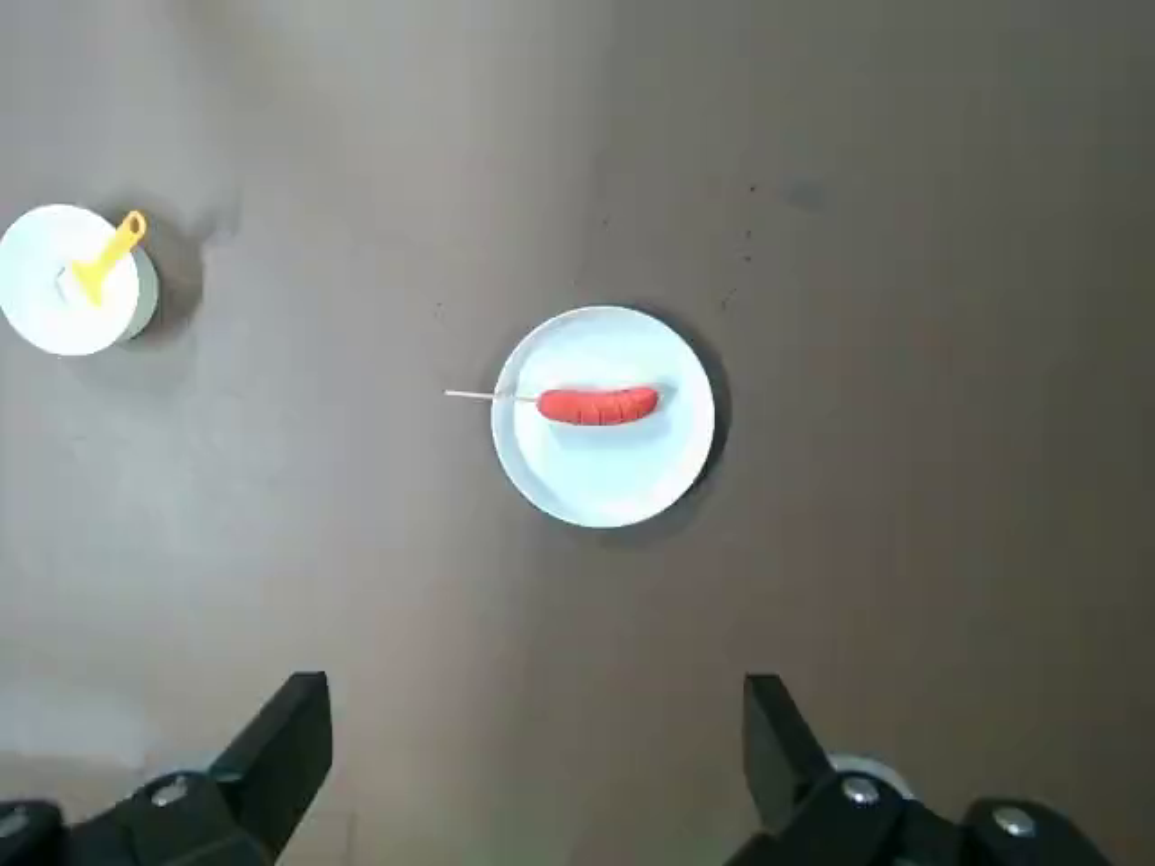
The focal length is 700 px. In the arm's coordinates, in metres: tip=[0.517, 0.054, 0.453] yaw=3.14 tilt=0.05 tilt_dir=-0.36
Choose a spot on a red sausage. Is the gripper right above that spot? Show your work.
Red sausage: pixel (571, 406)
Spot straight below the gripper: (594, 448)
Gap right in the picture ~ -0.017 m
Gap up in the picture ~ 0.037 m
Picture right, in the arm's axes = (cos(yaw), sin(yaw)) = (cos(3.14), sin(3.14)) = (-1.000, 0.002)
Picture up, in the arm's axes = (-sin(yaw), cos(yaw)) = (-0.002, -1.000)
Move = gap right * picture right + gap up * picture up = -0.017 * (-1.000, 0.002) + 0.037 * (-0.002, -1.000) = (0.017, -0.037) m
Goal = tip + move = (0.517, 0.054) + (0.017, -0.037) = (0.534, 0.017) m
Distance to move = sqrt(0.017**2 + (-0.037)**2) = 0.041 m
Lined up (within 0.02 m)? 0.041 >= 0.02, so no
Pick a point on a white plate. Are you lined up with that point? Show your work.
White plate: pixel (591, 477)
Spot straight below the gripper: (594, 448)
Gap right in the picture ~ -0.003 m
Gap up in the picture ~ -0.025 m
Picture right, in the arm's axes = (cos(yaw), sin(yaw)) = (cos(3.14), sin(3.14)) = (-1.000, 0.002)
Picture up, in the arm's axes = (-sin(yaw), cos(yaw)) = (-0.002, -1.000)
Move = gap right * picture right + gap up * picture up = -0.003 * (-1.000, 0.002) + (-0.025) * (-0.002, -1.000) = (0.003, 0.025) m
Goal = tip + move = (0.517, 0.054) + (0.003, 0.025) = (0.520, 0.079) m
Distance to move = sqrt(0.003**2 + 0.025**2) = 0.025 m
Lined up (within 0.02 m)? 0.025 >= 0.02, so no
